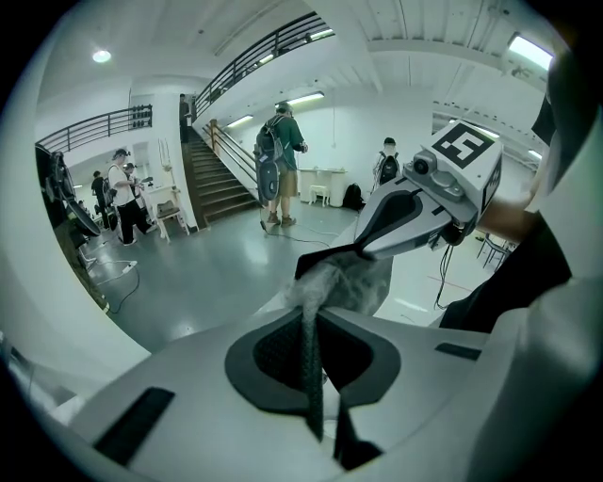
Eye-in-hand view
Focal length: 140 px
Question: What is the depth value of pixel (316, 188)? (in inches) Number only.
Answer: 116.0

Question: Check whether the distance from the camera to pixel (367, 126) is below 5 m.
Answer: yes

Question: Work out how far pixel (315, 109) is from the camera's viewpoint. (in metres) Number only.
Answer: 2.604

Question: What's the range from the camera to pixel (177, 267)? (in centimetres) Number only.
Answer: 118.6

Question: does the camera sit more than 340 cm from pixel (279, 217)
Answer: no

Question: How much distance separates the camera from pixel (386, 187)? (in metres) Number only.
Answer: 0.164

